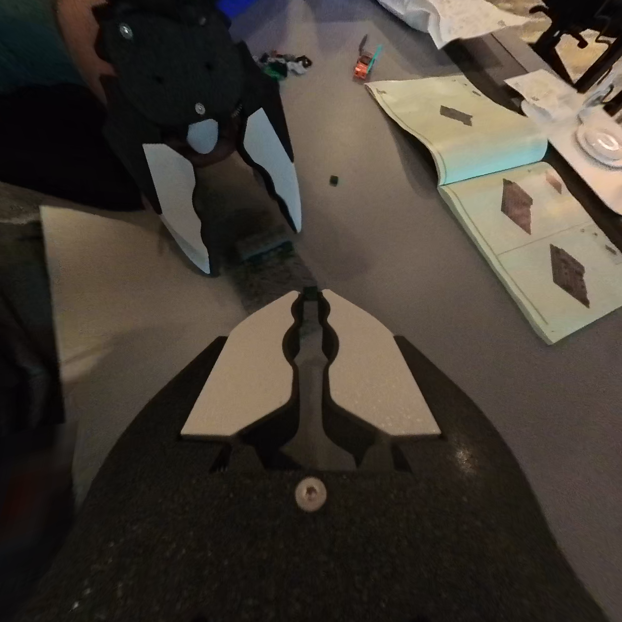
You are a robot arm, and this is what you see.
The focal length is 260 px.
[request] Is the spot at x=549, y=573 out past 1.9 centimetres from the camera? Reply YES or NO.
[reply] YES.
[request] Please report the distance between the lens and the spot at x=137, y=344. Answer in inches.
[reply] 7.6
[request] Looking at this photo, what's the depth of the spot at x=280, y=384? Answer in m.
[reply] 0.076
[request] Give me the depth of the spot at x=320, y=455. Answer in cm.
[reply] 18.4
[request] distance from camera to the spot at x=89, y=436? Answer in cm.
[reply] 16.8
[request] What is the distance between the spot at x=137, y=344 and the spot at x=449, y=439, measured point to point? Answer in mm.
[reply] 207
